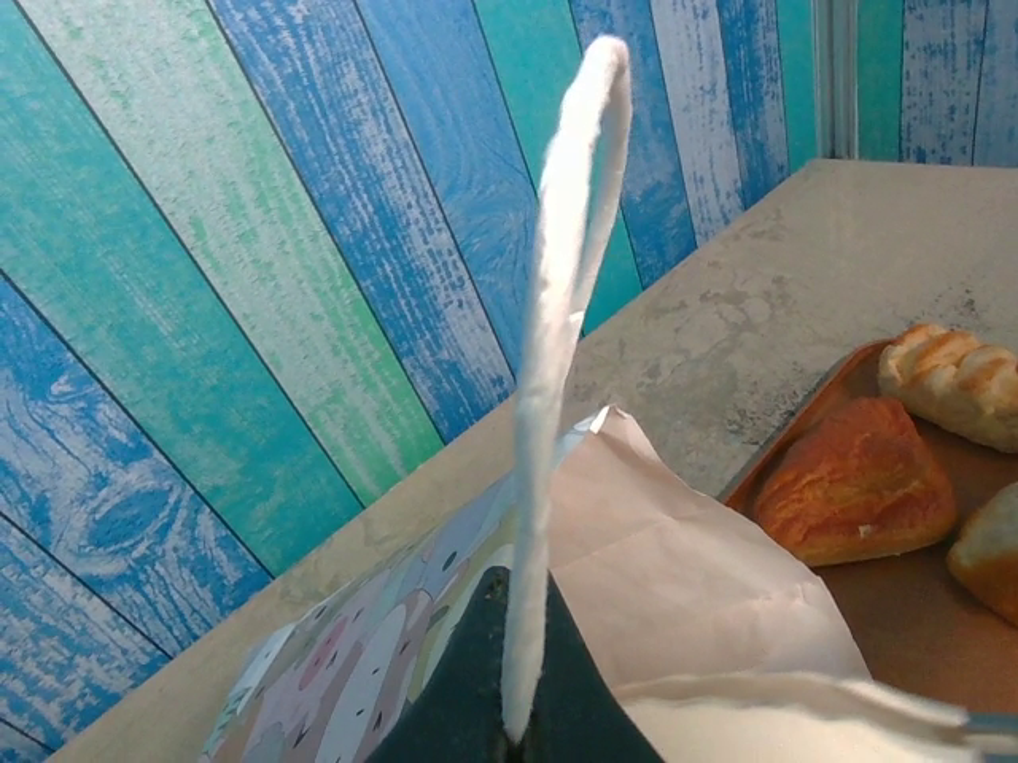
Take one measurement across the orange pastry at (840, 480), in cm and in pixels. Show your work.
Physical span ≈ 8.3 cm
Edge pixels: (810, 431), (887, 555)
Apparent span = √((887 - 810)² + (555 - 431)²) = 146 px
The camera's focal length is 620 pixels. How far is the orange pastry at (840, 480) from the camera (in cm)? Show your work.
Distance = focal length × physical span / apparent span = 620 × 8.3 / 146 = 35.2 cm
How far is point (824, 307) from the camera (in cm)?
55.5
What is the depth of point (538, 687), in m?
0.06
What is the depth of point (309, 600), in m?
0.49
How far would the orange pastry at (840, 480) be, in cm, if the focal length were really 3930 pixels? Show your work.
Distance = focal length × physical span / apparent span = 3930 × 8.3 / 146 = 223.4 cm
